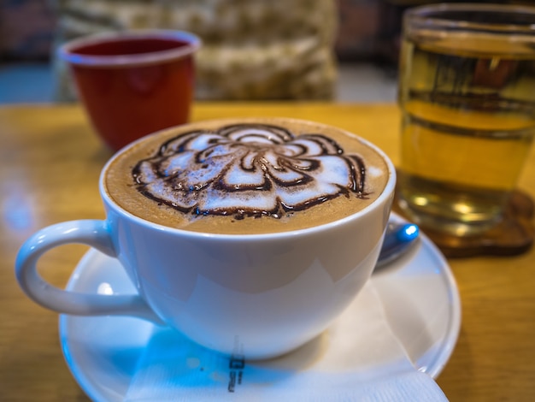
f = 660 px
which farther the metal spoon or the white coffee cup at pixel [220, 275] ... the metal spoon
the white coffee cup at pixel [220, 275] length ... 4.7 in
the red plastic cup at pixel [133, 81] width estimate ... 2.8 in
measured depth of the red plastic cup at pixel [133, 81] ... 15.4 in
